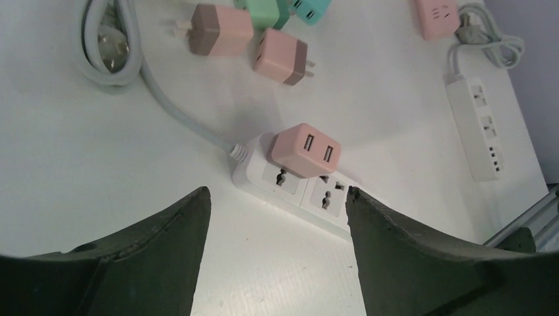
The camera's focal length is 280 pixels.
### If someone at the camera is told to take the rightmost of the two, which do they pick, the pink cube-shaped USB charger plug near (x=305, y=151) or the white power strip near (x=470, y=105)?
the white power strip

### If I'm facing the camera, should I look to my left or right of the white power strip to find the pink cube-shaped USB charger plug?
right

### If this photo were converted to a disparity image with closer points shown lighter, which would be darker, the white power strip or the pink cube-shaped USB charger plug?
the white power strip

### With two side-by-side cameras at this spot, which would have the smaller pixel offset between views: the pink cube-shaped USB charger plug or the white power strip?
the white power strip

